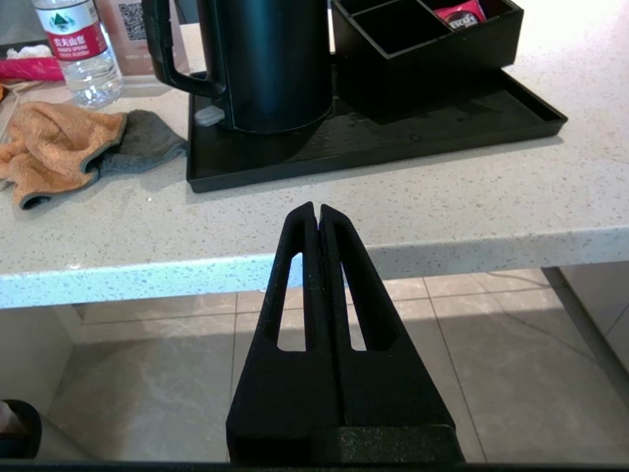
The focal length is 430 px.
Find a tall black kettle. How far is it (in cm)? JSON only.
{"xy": [266, 84], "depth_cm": 41.9}
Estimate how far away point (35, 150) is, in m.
0.41
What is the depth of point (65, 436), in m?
0.98
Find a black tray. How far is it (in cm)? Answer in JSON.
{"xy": [493, 113], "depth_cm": 44.1}
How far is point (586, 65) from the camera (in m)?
0.50
